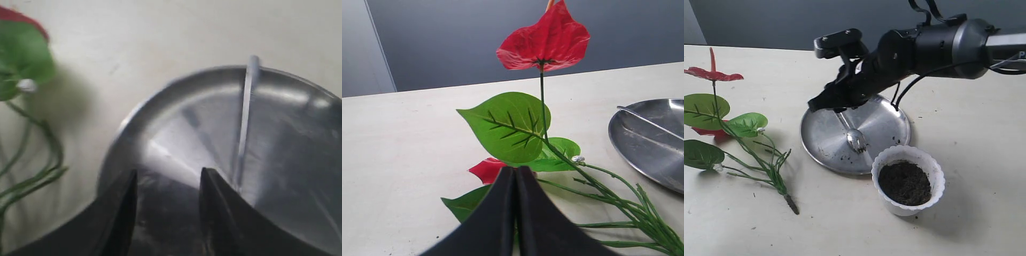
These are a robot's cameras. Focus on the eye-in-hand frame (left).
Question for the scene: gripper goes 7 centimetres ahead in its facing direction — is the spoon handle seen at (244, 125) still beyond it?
Yep
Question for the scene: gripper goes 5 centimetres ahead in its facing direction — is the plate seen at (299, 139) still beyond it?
Yep
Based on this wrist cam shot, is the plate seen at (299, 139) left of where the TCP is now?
Nope
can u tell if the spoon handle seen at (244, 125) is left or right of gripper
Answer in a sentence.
To bring the tool in line with the spoon handle seen at (244, 125), nudge it right.
